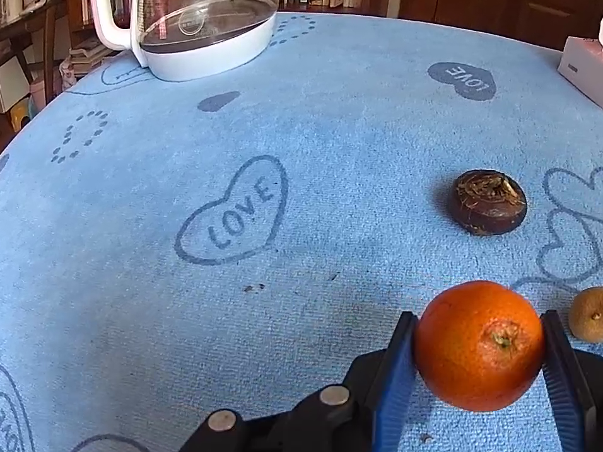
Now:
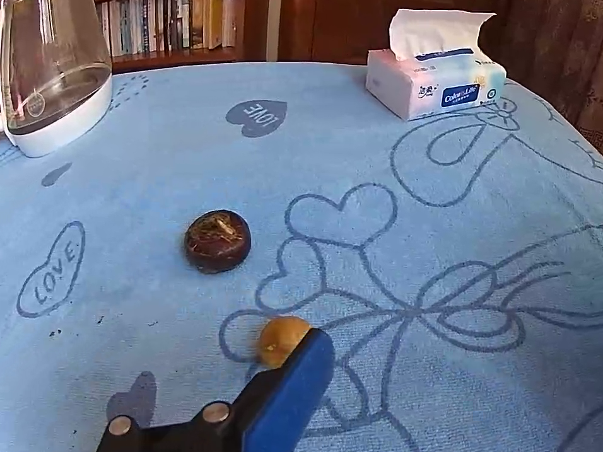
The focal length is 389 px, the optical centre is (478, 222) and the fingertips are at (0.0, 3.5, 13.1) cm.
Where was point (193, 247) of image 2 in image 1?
[473, 205]
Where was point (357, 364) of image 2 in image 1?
out of view
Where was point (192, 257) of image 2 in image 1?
[462, 215]
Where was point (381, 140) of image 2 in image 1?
[599, 127]
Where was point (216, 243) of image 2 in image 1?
[500, 205]
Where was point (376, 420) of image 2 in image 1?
out of view
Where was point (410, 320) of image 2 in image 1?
out of view
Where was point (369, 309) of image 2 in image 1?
out of view
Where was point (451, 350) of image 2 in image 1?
out of view
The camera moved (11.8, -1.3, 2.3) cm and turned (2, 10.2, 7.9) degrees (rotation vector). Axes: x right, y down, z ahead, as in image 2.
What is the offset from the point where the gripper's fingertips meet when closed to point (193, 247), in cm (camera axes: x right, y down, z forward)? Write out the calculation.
In image 1: (473, 205)
Lens distortion: too large to triangulate
Depth by eye ≈ 17.1 cm
Right of the camera ≈ -15.6 cm
Down from the camera ≈ 1.4 cm
Offset = (right, down, depth) - fingertips = (-15.6, 1.4, 17.1) - (0.0, 3.5, 13.1) = (-15.6, -2.1, 4.0) cm
Between the fingers? no
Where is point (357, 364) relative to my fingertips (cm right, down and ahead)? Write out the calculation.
In image 1: out of view, so can't triangulate
Depth by eye ≈ 17.0 cm
Right of the camera ≈ -5.7 cm
Down from the camera ≈ 6.8 cm
Offset = (right, down, depth) - fingertips = (-5.7, 6.8, 17.0) - (0.0, 3.5, 13.1) = (-5.7, 3.3, 3.9) cm
Between the fingers? no
